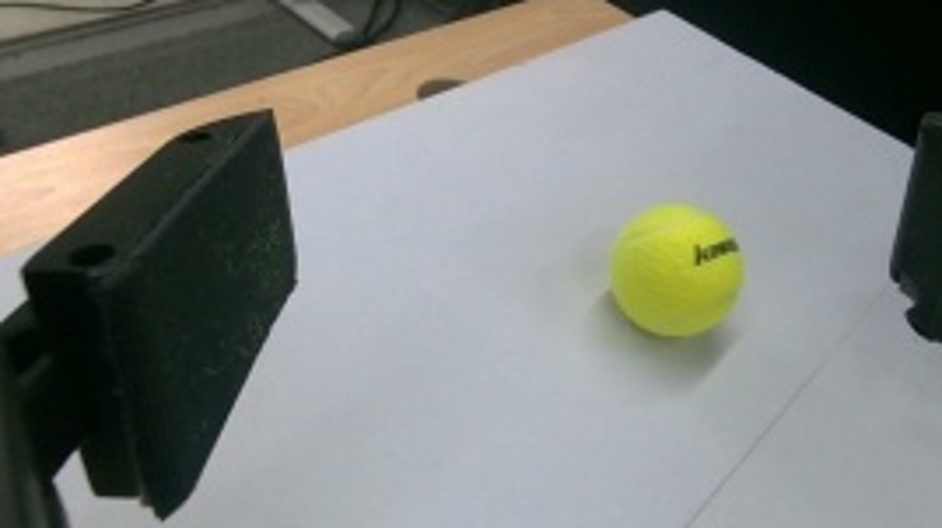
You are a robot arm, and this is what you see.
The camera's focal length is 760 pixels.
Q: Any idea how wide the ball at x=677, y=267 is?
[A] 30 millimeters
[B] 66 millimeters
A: [B]
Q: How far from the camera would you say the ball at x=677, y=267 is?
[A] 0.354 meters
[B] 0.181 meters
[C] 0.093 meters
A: [A]
